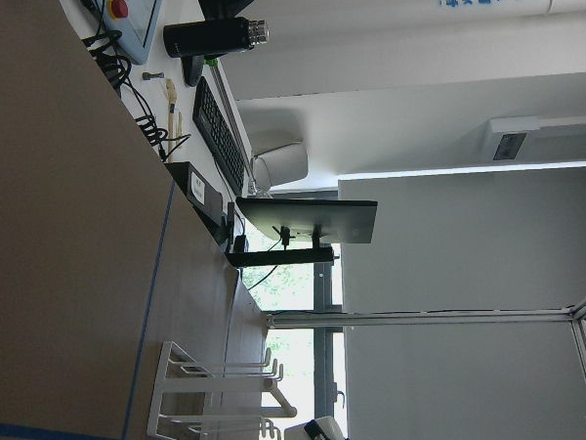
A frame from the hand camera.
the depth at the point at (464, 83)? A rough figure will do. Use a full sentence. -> By my estimate, the point at (464, 83) is 2.2m from the camera.
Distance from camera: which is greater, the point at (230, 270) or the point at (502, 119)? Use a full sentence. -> Between the point at (230, 270) and the point at (502, 119), the greater distance from the camera belongs to the point at (502, 119).
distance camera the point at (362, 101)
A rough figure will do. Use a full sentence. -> The point at (362, 101) has a depth from the camera of 2.3m.
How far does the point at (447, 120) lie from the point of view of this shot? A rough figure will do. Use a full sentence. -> The point at (447, 120) is at a depth of 2.5m.
